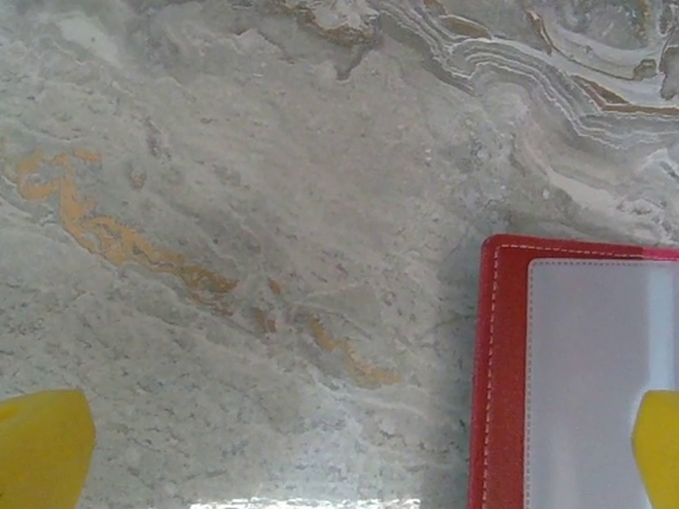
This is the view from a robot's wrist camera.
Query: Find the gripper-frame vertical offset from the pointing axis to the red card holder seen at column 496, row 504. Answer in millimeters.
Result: It's 61 millimeters down in the gripper's frame.
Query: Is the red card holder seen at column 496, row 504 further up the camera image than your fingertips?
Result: No.
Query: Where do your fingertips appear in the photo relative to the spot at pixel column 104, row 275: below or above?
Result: In the photo, the fingertips are below the spot at pixel column 104, row 275.
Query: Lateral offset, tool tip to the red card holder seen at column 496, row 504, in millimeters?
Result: 37 millimeters to the right, more or less.
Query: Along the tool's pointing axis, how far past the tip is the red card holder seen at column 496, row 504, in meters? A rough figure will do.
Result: 0.03 meters.
